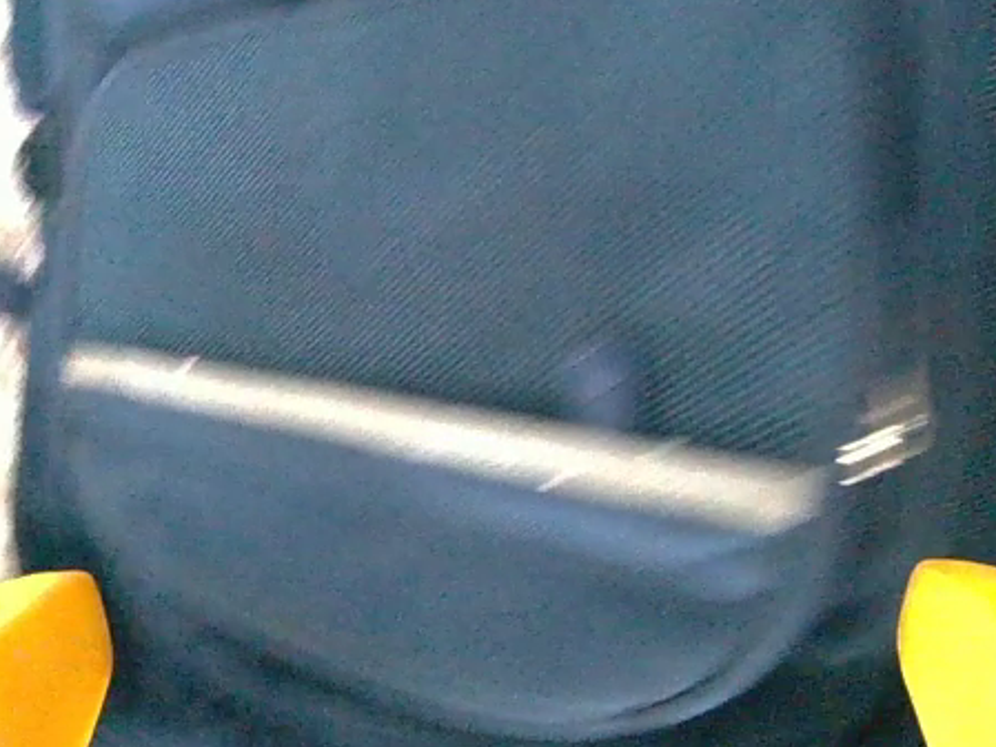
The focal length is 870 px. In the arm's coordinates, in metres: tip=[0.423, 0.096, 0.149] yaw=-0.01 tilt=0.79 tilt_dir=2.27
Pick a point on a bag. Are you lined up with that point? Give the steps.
Bag: pixel (533, 338)
Going straight down, the gripper lands at: (724, 524)
Offset right in the image: about -0.038 m
Offset up in the image: about 0.035 m
Image right, in the arm's axes = (cos(yaw), sin(yaw)) = (cos(-0.01), sin(-0.01)) = (1.000, -0.010)
Image up, in the arm's axes = (-sin(yaw), cos(yaw)) = (0.010, 1.000)
Move = offset right * image right + offset up * image up = -0.038 * (1.000, -0.010) + 0.035 * (0.010, 1.000) = (-0.038, 0.035) m
Goal = tip + move = (0.423, 0.096) + (-0.038, 0.035) = (0.385, 0.131) m
Distance to move = sqrt((-0.038)^2 + 0.035^2) = 0.052 m
Lined up (within 0.02 m)? 0.052 >= 0.02, so no
